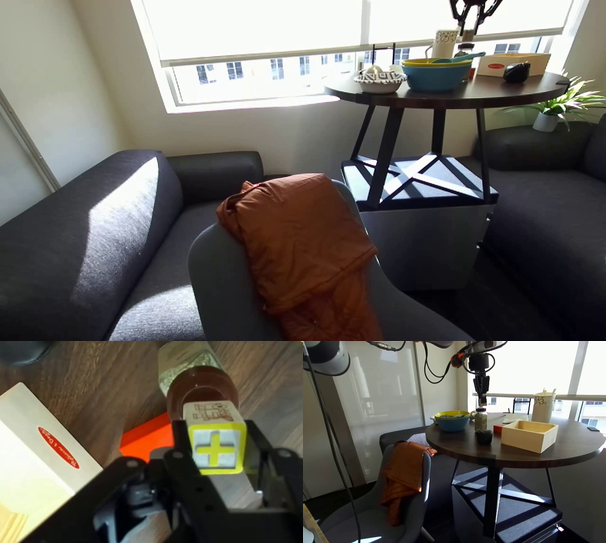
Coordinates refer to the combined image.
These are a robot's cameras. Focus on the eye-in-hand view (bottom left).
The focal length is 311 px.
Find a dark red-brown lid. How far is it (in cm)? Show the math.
Location: (198, 385)
Endpoints: (166, 398), (233, 383)
Size in the image = √((233 - 166)² + (398 - 383)²) = 69 px
Physical size ≈ 4.2 cm
Depth = focal length × physical size / size in the image = 311 × 4.2 / 69 = 18.9 cm
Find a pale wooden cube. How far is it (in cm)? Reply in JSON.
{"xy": [214, 447], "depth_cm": 15.2}
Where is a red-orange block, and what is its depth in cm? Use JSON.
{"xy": [148, 437], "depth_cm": 29.0}
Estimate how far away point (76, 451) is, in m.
0.31
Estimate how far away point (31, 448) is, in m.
0.26
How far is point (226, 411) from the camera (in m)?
0.16
